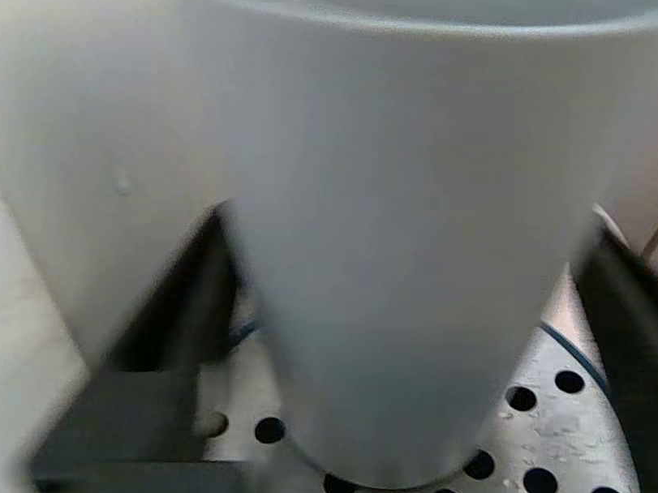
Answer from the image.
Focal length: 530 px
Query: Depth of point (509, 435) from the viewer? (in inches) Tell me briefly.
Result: The camera sees point (509, 435) at a depth of 5.7 in.
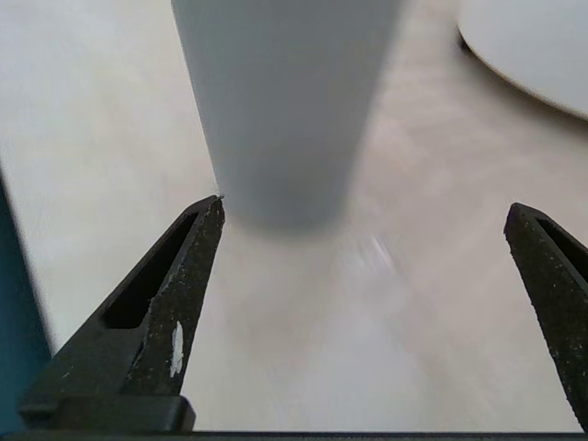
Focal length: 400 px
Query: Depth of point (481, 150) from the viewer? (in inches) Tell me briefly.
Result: The camera sees point (481, 150) at a depth of 8.9 in.
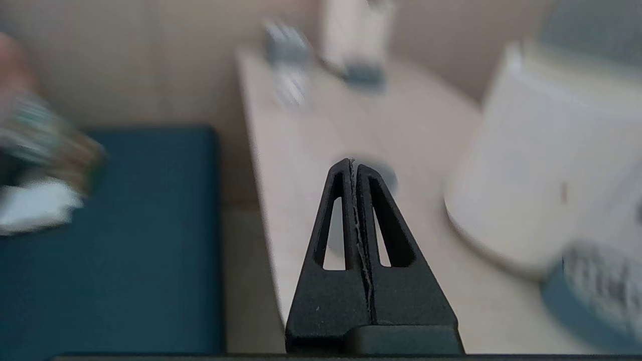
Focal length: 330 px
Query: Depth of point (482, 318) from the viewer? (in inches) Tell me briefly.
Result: The camera sees point (482, 318) at a depth of 14.6 in.
